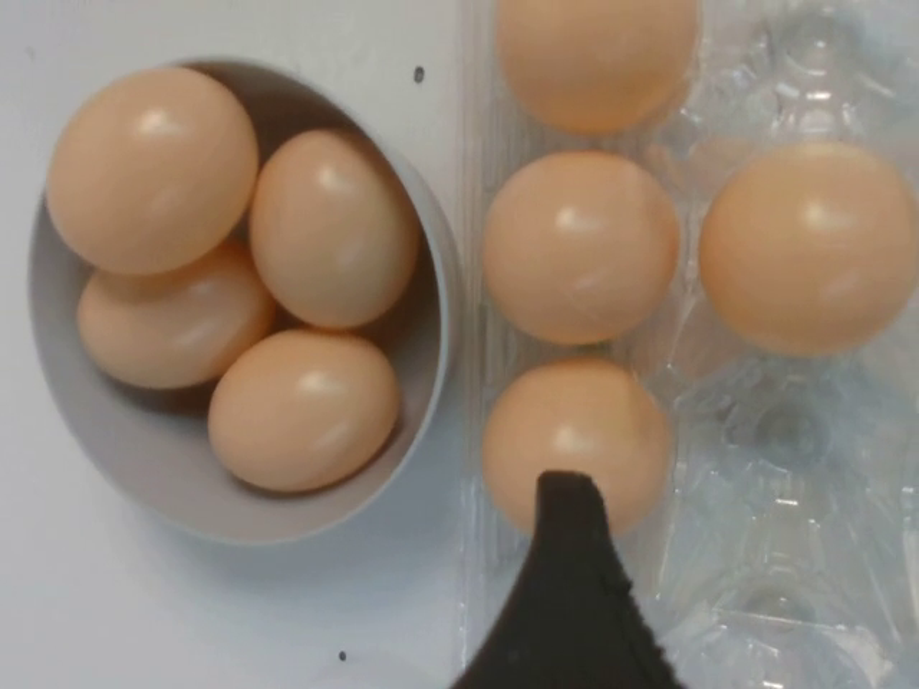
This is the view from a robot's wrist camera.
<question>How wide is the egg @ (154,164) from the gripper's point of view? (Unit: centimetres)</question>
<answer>About 5 centimetres, judging by the image.</answer>
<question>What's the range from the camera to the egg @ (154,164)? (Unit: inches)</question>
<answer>It's 8 inches away.</answer>
